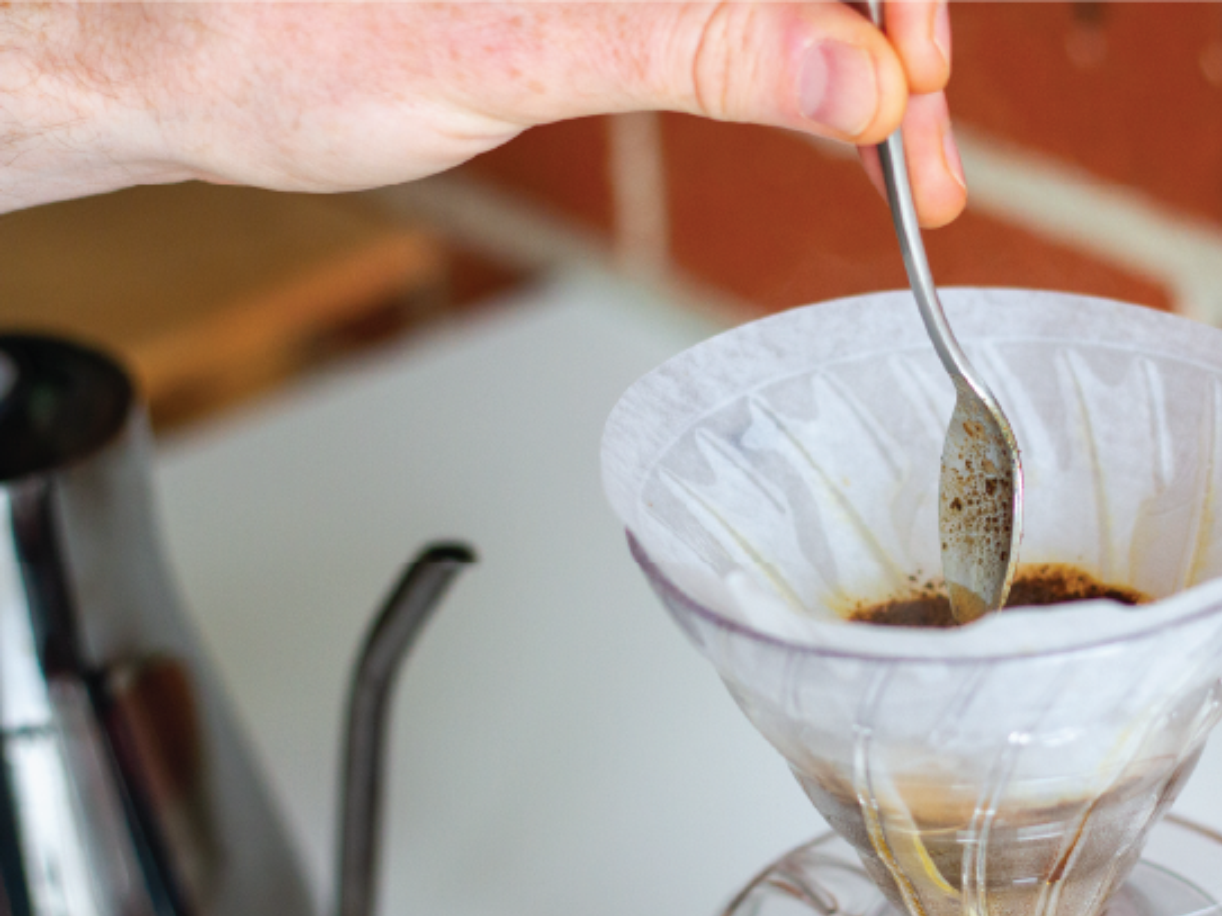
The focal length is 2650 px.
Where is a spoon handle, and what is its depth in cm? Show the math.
Position in the image: (919, 262)
Endpoints: (883, 142), (980, 394)
Span in pixels = √((980 - 883)² + (394 - 142)²) = 270 px
Physical span ≈ 4.3 cm
Depth = focal length × physical span / span in pixels = 2650 × 4.3 / 270 = 42.2 cm
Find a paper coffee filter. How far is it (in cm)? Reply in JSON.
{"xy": [860, 467], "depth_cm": 44.2}
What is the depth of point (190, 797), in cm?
55.1
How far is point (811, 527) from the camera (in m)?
0.437
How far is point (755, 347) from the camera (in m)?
0.430
